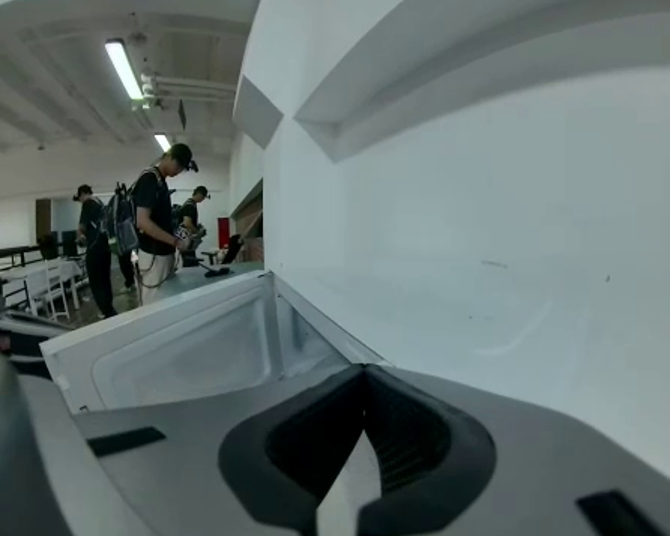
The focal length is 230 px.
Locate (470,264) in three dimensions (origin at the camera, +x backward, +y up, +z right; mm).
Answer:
(-355, 3, 238)

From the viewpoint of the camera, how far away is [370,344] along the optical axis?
0.551ft

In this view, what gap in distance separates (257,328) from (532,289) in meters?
0.480

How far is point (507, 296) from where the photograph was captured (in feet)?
0.978

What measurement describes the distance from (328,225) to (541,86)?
0.703 meters

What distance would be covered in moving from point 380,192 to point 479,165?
278 mm

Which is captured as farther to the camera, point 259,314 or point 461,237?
point 259,314

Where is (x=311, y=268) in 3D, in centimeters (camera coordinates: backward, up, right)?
(-80.3, 0.0, -8.2)

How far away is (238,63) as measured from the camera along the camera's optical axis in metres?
2.203

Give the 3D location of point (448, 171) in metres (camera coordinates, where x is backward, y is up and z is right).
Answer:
(-0.372, 0.183, 0.212)

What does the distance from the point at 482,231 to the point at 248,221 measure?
3.022 metres

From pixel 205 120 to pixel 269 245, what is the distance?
4.016 m

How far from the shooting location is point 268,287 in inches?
17.03

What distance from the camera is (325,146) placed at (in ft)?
2.444

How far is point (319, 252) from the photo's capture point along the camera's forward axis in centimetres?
80.5

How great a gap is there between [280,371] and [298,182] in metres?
0.571

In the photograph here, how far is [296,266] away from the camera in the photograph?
2.559 ft

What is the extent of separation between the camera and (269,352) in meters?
0.459

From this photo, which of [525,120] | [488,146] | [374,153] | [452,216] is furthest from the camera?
[374,153]

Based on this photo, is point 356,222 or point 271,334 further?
point 356,222

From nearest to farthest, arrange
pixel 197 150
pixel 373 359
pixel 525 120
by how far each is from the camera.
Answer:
pixel 373 359 < pixel 525 120 < pixel 197 150

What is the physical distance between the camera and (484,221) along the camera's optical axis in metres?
0.323

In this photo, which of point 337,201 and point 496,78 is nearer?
point 496,78
